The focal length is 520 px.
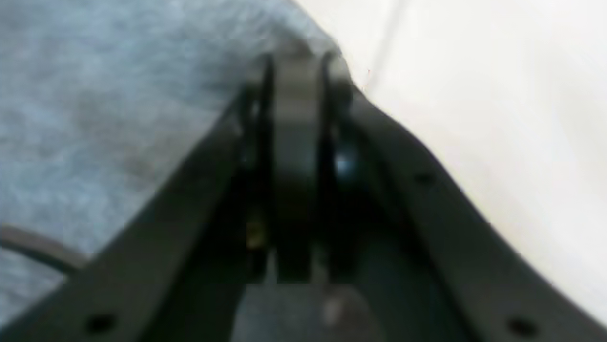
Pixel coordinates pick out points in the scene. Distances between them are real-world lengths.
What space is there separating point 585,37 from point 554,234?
68 millimetres

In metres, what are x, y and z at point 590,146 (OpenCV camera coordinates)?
(0.097, -0.008, 0.176)

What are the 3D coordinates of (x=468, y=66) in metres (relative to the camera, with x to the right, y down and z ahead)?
(0.057, -0.036, 0.179)

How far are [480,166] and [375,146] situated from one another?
0.10m

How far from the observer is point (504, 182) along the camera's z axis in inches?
7.13

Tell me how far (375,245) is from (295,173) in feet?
0.06

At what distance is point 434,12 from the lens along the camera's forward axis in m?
0.18

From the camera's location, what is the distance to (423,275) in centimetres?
7.0

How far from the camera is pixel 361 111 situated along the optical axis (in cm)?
9.8

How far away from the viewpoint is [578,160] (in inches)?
6.96

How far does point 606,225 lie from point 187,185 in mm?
155

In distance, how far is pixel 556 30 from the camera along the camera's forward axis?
0.17 meters

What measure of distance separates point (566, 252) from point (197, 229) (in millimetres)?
151

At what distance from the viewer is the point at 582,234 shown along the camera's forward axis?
0.588 ft

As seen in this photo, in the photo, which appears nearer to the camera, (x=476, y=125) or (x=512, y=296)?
(x=512, y=296)

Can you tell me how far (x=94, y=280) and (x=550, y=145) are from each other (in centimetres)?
15.9

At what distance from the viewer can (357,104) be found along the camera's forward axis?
100 millimetres

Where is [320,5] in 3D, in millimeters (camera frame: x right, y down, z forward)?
(6, -59, 184)

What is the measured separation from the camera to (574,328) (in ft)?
0.19
